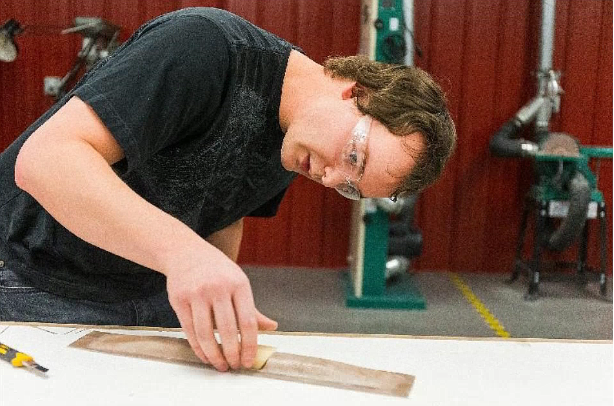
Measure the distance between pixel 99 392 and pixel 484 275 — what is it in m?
3.74

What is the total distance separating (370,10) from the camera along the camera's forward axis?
10.9 feet

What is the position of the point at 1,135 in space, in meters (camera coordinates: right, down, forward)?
(-2.12, -0.47, 4.02)

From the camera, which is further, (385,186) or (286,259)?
(286,259)

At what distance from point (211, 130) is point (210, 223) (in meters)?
0.34

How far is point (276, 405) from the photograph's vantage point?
81 cm

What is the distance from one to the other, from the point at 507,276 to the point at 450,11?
1909 millimetres

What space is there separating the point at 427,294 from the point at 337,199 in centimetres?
93

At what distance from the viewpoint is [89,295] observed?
1.21 metres

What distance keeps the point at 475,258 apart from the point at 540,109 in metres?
1.16

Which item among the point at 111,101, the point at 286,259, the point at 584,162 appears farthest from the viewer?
the point at 286,259

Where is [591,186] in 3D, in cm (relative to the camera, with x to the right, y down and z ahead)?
(172, -10, 351)

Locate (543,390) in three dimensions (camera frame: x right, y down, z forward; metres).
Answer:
(0.37, 0.29, 0.91)

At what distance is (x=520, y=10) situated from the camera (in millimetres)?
4000

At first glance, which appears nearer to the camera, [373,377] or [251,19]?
[373,377]

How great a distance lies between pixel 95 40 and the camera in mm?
3482

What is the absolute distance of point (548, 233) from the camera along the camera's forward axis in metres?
3.90

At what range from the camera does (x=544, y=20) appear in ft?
12.4

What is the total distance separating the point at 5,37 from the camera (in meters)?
3.46

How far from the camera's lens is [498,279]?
406 cm

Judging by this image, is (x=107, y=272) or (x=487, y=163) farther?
(x=487, y=163)

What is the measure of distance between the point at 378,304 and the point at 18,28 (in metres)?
2.72

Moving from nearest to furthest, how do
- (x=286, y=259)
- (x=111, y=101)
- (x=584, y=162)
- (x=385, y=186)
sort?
(x=111, y=101) < (x=385, y=186) < (x=584, y=162) < (x=286, y=259)
